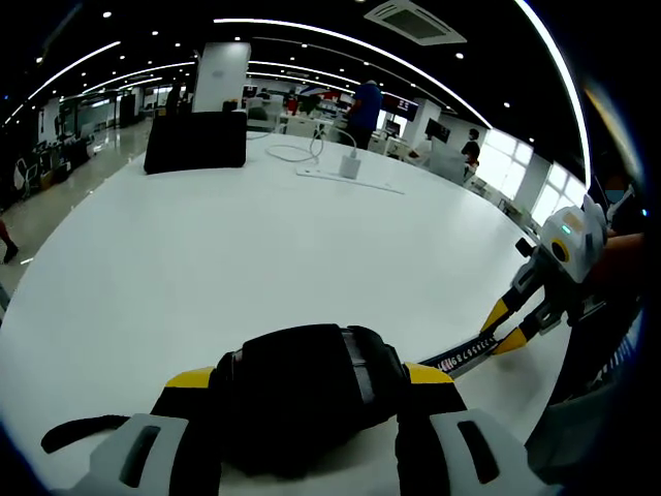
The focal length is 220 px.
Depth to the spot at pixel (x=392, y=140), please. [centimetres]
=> Maybe 308.7cm.
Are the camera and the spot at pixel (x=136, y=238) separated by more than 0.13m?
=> yes
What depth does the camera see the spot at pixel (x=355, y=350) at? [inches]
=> 2.8in, roughly.
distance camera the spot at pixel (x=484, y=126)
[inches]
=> Around 151.7in.
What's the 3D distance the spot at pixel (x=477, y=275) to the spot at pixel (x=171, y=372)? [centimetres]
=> roughly 43.0cm
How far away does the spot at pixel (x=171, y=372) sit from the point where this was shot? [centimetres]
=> Depth: 11.2cm.
